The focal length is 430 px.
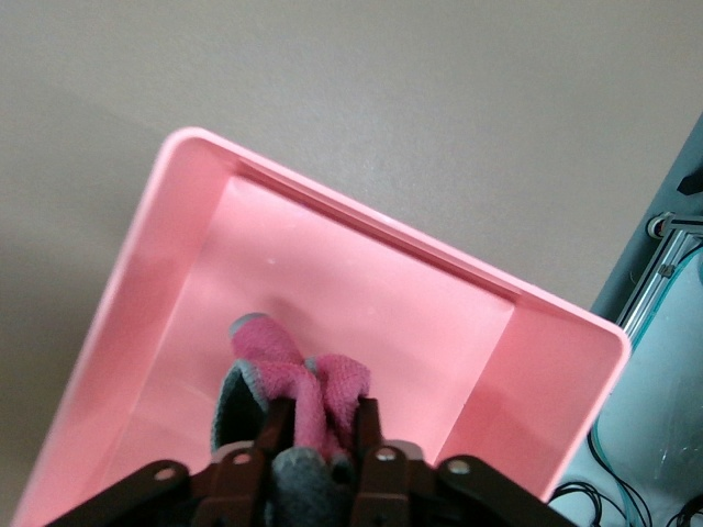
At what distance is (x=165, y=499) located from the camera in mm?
102

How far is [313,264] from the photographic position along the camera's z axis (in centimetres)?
28.6

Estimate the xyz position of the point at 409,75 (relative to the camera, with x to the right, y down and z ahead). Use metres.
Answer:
(0.036, -0.124, 0.277)

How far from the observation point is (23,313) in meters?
0.28

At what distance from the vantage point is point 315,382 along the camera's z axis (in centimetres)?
15.3

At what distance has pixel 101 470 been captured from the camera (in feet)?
0.95

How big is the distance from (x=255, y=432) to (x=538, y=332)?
18.6 centimetres

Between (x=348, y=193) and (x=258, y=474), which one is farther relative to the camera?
(x=348, y=193)

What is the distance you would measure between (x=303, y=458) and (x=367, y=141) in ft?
0.71

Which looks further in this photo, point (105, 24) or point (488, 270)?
point (105, 24)

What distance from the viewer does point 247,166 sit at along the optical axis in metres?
0.23

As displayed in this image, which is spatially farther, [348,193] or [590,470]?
[590,470]

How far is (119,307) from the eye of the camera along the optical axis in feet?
0.65

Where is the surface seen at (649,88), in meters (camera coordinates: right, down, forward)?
(0.204, -0.122, 0.291)

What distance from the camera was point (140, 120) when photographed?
0.27 m

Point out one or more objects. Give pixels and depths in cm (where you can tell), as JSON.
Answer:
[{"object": "crimson cloth", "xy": [301, 379], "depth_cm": 15.3}, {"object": "pink bin", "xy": [330, 214]}]

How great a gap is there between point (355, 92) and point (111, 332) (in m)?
0.20

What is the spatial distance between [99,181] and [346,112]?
6.49 inches
